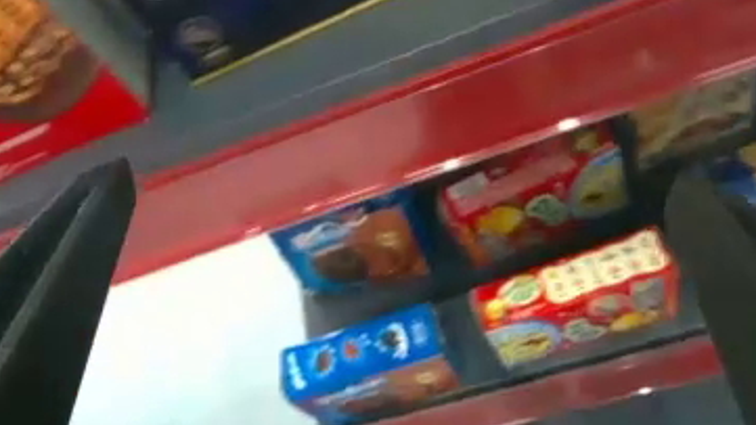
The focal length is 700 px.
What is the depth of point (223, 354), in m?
1.196
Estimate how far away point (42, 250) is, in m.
0.099
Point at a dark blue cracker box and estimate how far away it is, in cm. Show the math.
Pixel: (361, 373)
Edges: (287, 397), (440, 346)
Apparent size = √((440 - 287)² + (397 - 346)²) = 161 px
Actual size ≈ 13.1 cm
Distance from the camera = focal length × actual size / apparent size = 700 × 13.1 / 161 = 57.0 cm
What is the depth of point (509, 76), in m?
0.240
